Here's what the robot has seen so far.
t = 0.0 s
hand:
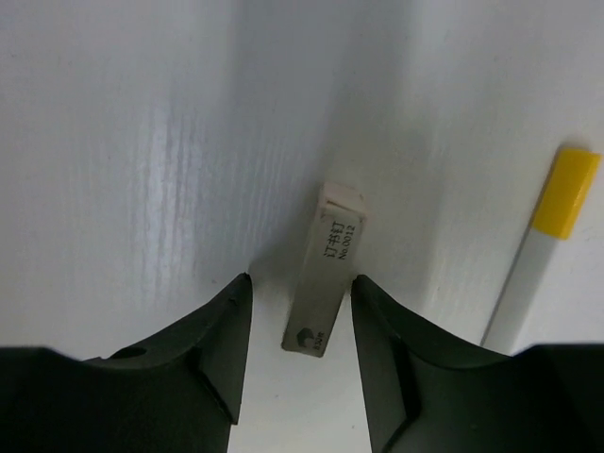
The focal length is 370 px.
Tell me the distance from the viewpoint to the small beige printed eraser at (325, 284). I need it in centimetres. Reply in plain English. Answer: Approximately 12.3 cm.
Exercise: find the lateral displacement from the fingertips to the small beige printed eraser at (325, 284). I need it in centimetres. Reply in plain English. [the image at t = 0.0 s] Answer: Roughly 0.8 cm right.
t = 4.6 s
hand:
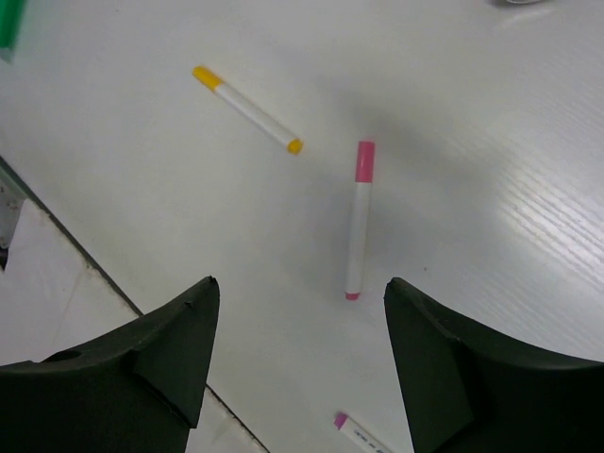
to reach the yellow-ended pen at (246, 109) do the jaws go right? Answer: No.
